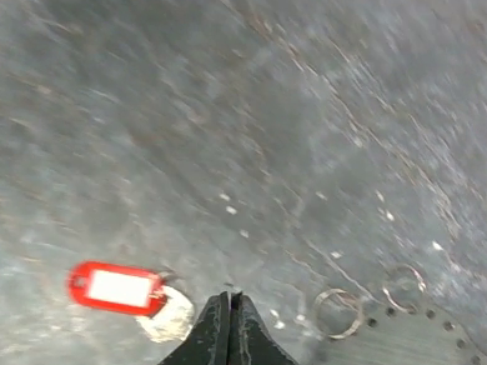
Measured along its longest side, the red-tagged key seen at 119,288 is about 0.049 meters.
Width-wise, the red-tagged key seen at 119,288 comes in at 0.022 meters.
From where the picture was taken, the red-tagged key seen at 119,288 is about 0.260 meters away.
